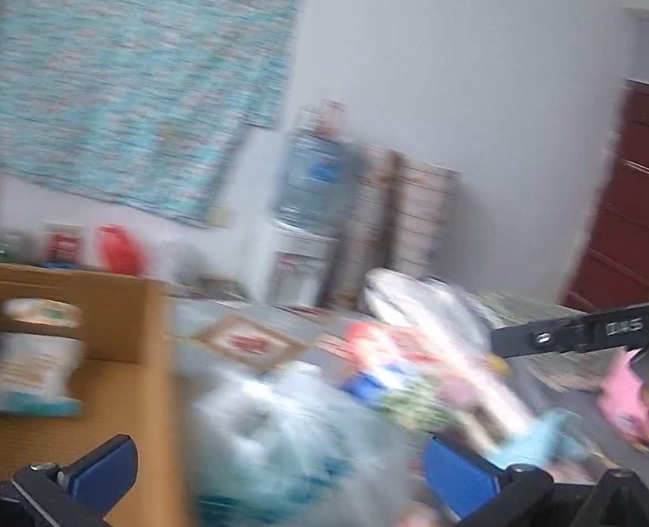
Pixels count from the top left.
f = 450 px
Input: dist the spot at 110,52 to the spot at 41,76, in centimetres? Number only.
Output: 27
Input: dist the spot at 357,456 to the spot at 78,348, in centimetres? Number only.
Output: 31
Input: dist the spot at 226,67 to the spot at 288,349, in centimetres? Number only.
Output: 135
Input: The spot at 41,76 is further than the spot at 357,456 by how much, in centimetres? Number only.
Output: 100
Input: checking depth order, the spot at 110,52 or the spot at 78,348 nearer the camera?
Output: spot at 78,348
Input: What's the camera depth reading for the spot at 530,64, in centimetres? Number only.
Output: 200
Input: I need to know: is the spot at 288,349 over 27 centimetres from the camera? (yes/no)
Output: yes
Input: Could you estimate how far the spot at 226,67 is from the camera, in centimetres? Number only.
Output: 160
